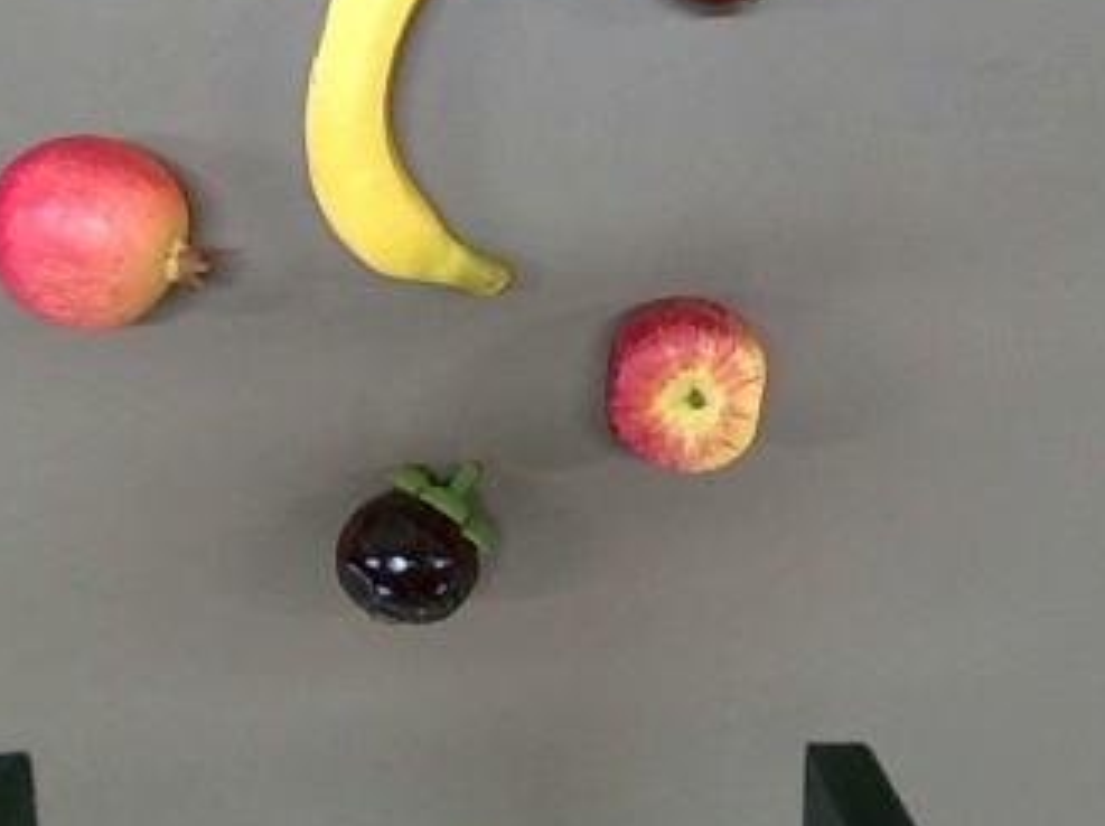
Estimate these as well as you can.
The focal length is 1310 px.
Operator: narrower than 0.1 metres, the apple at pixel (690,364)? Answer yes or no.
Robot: yes
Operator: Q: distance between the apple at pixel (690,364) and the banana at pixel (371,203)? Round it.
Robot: As the crow flies, the apple at pixel (690,364) to the banana at pixel (371,203) is 0.14 metres.
